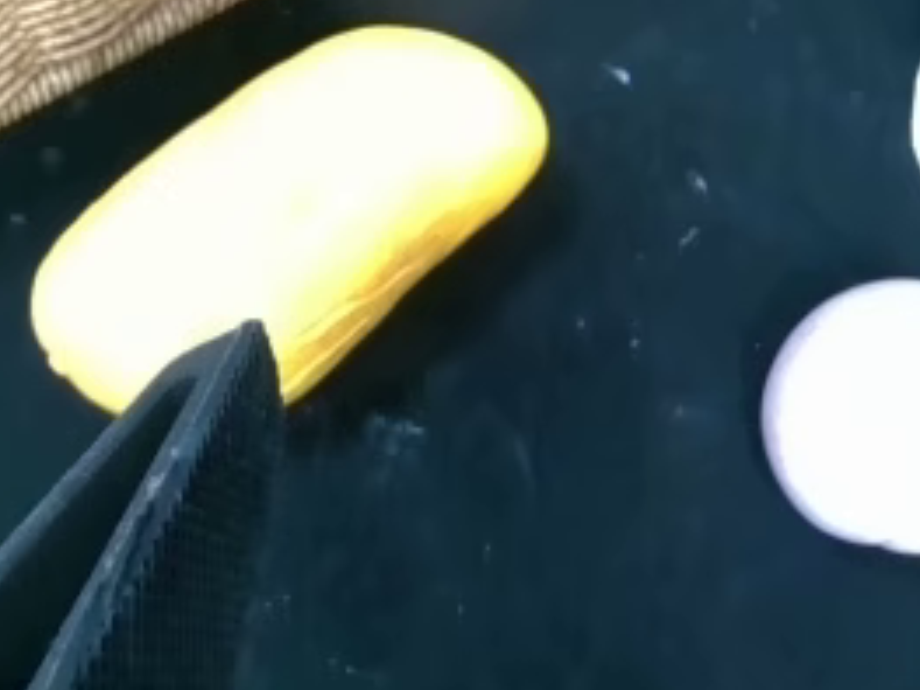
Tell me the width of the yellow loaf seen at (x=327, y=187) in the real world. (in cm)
5.6 centimeters

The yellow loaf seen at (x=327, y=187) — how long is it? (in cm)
11.1 centimeters

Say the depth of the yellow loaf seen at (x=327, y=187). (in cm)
23.5 centimeters

